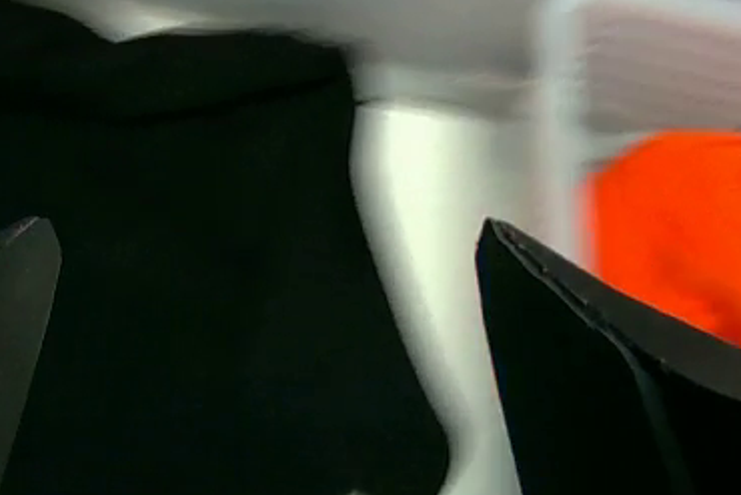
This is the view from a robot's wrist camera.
[request] Would it be wrong to say the part of the black t-shirt at pixel (225,385) is in the right half of the picture?
[reply] yes
[request] For someone facing the lens head-on, which arm, left or right, could reach the basket at pixel (639,59) without crossing their body?
[reply] left
